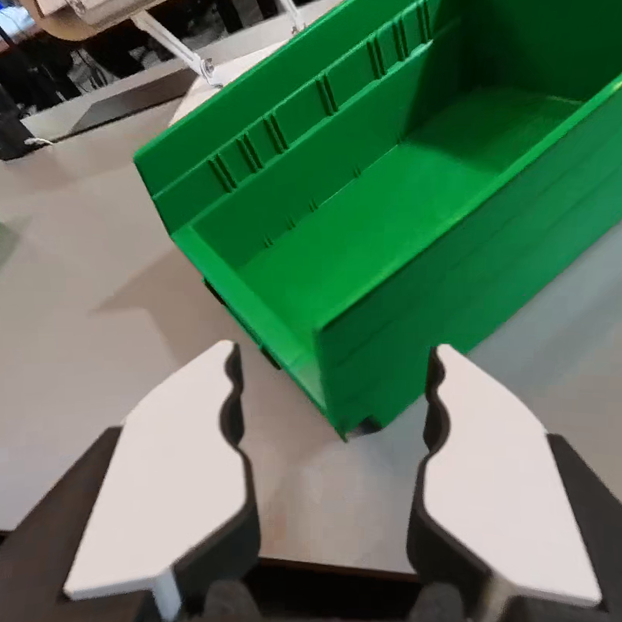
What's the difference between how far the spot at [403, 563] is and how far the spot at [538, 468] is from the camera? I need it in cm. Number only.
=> 8.5
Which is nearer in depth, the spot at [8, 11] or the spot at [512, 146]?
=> spot at [512, 146]
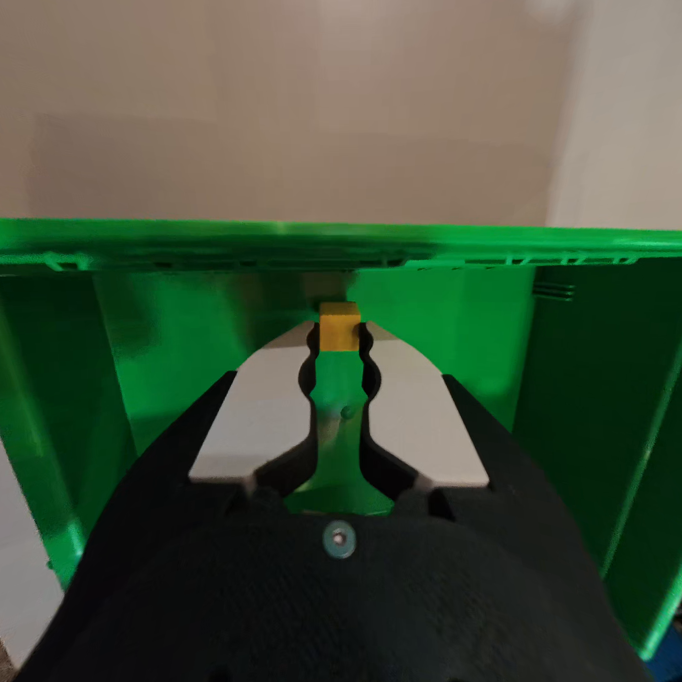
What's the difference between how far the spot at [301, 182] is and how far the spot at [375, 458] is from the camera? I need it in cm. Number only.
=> 8.0
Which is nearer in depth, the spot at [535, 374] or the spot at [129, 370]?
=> spot at [129, 370]
